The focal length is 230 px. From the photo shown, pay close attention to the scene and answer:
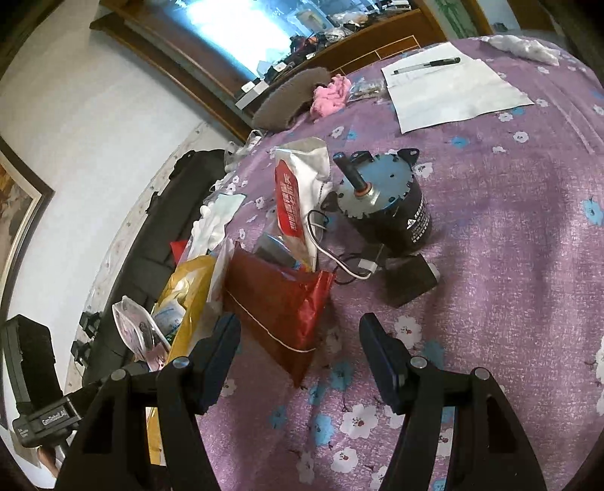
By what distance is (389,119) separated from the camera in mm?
258

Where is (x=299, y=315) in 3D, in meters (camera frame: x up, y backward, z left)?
(-0.039, -0.149, 0.000)

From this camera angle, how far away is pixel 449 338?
0.11 metres

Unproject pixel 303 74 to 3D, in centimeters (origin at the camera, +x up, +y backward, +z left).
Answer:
(46.6, -46.4, -1.0)

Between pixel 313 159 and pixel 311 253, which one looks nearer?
pixel 313 159

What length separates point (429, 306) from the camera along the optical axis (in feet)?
0.41

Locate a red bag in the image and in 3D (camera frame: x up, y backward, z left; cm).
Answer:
(276, 302), at (-3.4, -16.7, 1.7)

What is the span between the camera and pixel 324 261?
202 millimetres

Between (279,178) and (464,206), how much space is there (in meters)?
0.15

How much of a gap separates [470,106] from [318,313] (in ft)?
0.94

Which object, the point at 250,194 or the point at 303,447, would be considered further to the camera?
the point at 250,194

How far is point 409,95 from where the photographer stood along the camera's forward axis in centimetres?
25.5

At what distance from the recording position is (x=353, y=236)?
198 millimetres

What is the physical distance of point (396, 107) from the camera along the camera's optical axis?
0.26 m

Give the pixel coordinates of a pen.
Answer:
(444, 62)

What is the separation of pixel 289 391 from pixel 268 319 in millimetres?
58

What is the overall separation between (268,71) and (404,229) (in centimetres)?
133.9

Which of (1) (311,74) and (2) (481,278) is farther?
(1) (311,74)

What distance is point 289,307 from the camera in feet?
0.51
